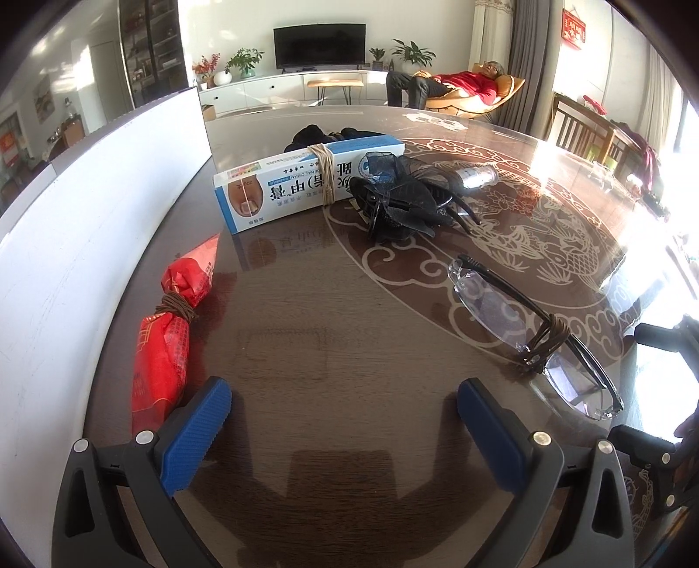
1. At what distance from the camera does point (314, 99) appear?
206.0 centimetres
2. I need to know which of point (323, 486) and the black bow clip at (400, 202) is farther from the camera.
the black bow clip at (400, 202)
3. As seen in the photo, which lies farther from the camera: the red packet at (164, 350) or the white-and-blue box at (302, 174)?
the white-and-blue box
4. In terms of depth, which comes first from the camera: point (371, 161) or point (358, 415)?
point (358, 415)
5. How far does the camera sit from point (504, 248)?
18.2 centimetres
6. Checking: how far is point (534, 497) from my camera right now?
4.0 centimetres
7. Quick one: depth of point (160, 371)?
9.1 centimetres
